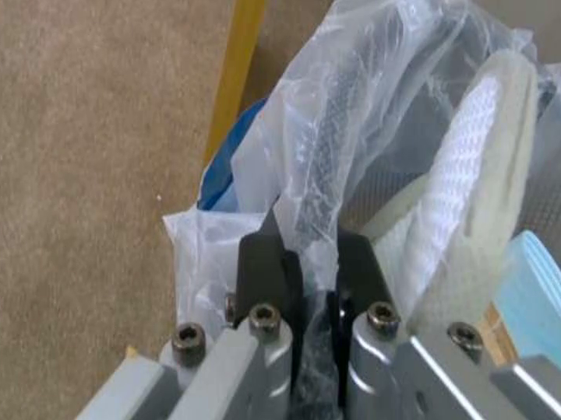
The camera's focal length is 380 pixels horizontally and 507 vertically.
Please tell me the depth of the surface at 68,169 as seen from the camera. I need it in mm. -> 531 mm
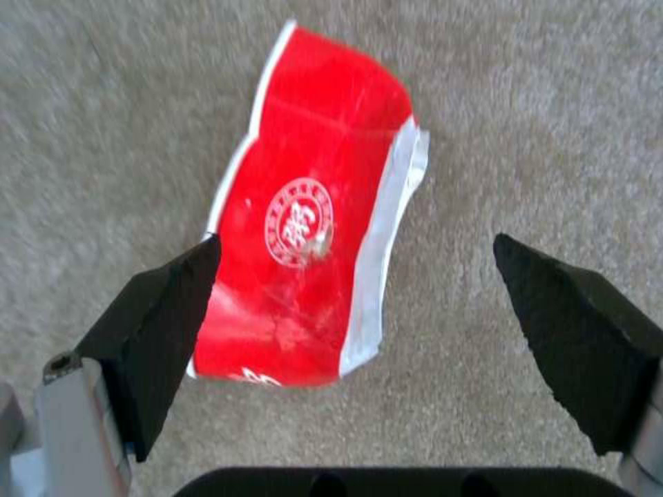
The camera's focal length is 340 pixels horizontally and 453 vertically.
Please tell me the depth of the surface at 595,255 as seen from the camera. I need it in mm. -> 222 mm
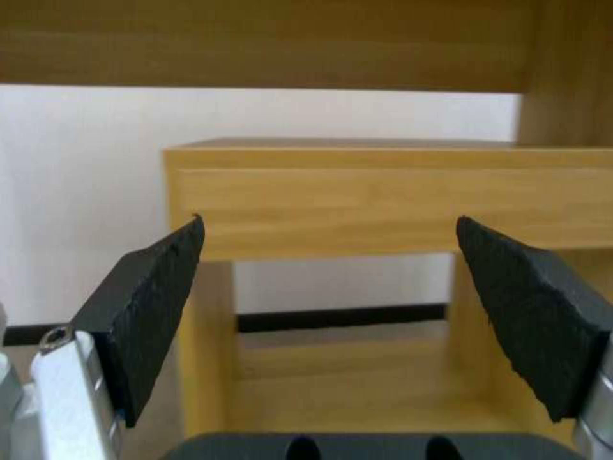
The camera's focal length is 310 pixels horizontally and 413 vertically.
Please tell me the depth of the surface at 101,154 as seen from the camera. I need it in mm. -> 897 mm
